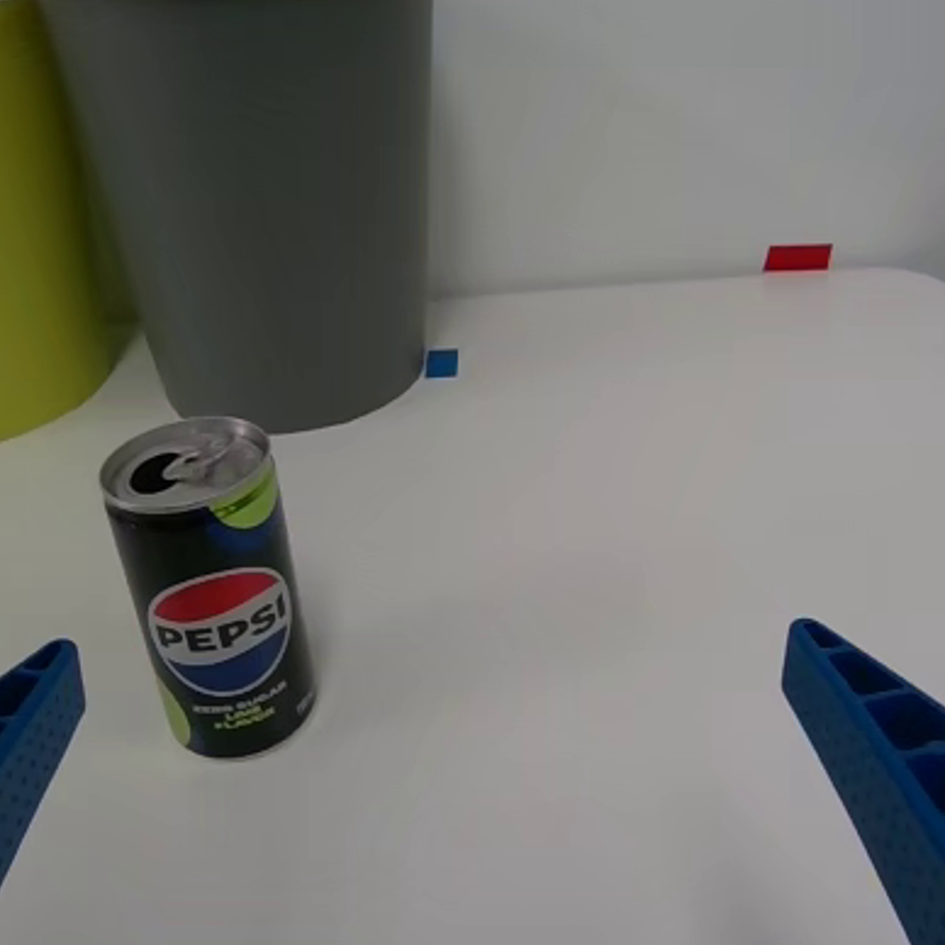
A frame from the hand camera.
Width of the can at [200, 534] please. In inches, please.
1.9 inches
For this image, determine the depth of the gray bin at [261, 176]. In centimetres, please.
44.2 centimetres
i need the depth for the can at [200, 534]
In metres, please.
0.275 metres
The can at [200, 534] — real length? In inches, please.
4.4 inches
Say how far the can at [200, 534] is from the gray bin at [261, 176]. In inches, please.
8.6 inches
